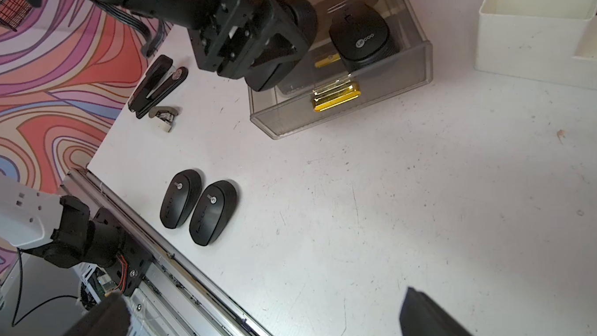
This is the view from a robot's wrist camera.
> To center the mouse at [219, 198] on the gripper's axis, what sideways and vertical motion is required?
The gripper should go 7.8 cm left and 18.7 cm down.
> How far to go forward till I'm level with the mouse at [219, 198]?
That'd be 30.1 cm.
